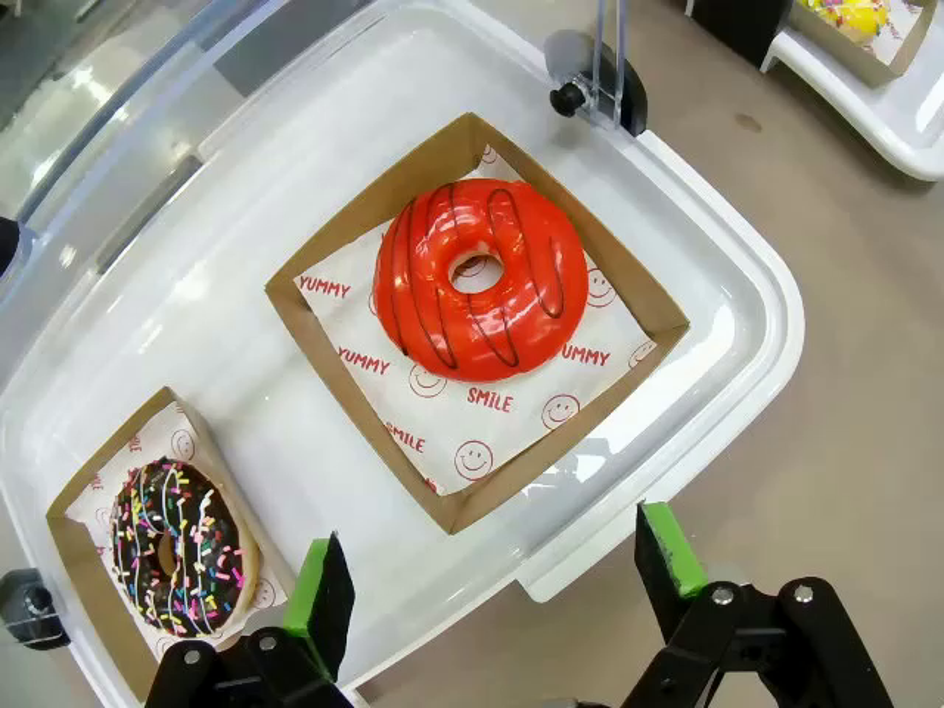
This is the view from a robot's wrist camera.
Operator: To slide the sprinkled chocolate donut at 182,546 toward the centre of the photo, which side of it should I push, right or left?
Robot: left
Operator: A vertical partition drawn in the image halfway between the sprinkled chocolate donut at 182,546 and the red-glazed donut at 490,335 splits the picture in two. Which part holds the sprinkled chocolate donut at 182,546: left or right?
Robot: left
